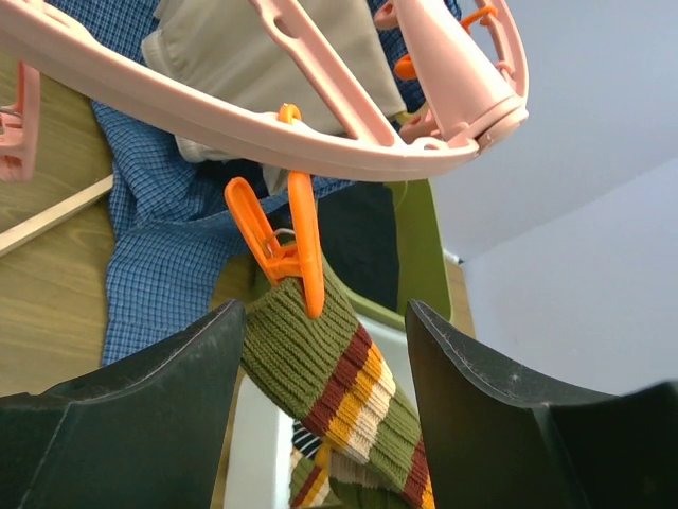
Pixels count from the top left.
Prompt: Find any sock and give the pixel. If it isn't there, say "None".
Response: (318, 361)

